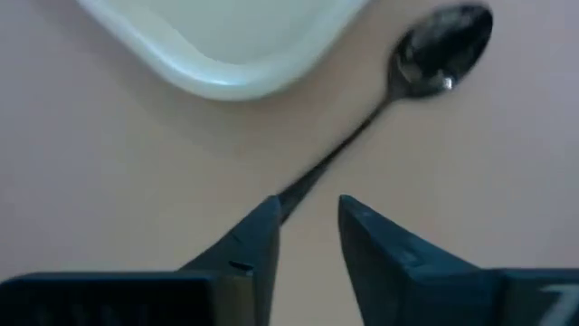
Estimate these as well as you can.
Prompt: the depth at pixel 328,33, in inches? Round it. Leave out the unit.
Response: 6

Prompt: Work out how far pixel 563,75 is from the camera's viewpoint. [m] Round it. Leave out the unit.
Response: 0.15

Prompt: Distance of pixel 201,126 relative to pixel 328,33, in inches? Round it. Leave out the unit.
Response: 4

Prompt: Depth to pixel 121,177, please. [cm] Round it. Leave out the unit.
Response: 21

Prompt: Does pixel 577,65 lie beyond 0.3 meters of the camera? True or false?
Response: False

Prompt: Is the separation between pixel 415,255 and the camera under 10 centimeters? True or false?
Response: True

